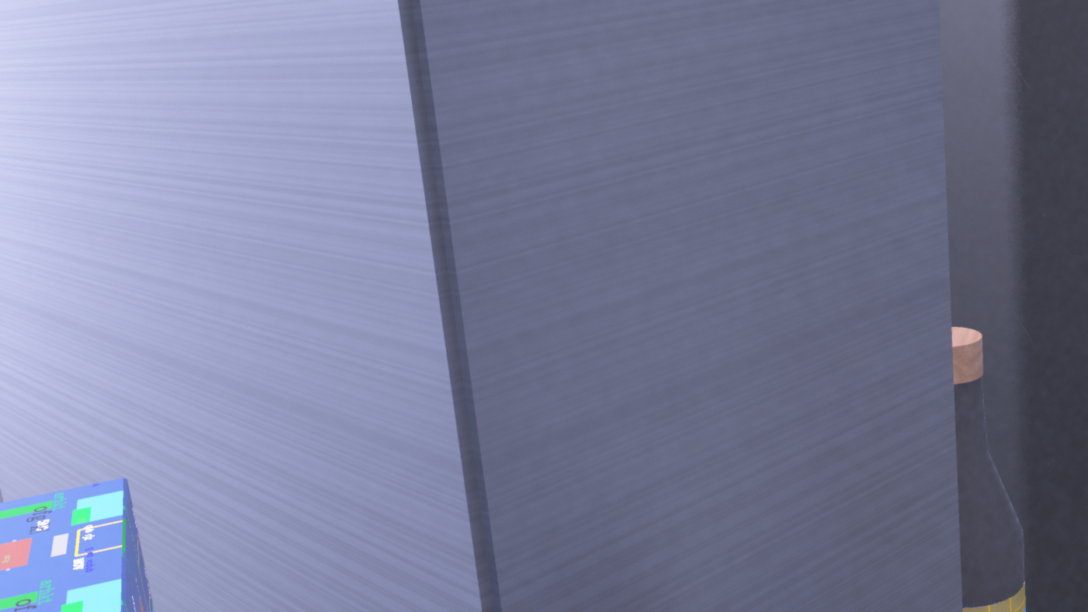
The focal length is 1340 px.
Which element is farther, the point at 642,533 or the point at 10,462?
the point at 10,462

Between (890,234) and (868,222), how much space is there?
0.039 feet

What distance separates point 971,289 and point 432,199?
72.2cm

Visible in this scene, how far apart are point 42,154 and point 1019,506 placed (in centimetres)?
73.2

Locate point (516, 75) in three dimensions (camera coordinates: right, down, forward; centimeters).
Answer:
(-0.6, -5.3, 30.7)

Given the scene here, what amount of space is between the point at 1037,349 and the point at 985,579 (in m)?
0.371

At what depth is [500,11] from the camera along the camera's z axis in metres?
0.302

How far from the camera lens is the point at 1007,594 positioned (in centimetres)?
59.3

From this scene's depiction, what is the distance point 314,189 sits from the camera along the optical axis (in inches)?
13.27

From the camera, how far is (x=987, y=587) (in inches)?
23.15

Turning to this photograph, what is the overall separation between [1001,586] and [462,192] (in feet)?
1.287

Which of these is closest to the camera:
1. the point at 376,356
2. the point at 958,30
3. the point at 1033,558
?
the point at 376,356

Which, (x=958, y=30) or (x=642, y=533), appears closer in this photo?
(x=642, y=533)

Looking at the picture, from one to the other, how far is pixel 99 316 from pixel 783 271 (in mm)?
251

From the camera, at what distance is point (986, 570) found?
1.922 feet

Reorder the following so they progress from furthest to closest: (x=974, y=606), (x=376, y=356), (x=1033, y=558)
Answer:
(x=1033, y=558) → (x=974, y=606) → (x=376, y=356)

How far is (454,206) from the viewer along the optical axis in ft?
0.986

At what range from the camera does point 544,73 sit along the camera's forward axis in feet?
1.024

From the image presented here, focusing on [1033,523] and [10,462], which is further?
[1033,523]

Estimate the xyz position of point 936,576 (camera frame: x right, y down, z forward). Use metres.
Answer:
(0.130, 0.090, 0.443)

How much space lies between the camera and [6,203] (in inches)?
20.97

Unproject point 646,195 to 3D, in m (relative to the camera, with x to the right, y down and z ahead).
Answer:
(0.026, -0.028, 0.338)

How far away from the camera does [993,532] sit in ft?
1.925
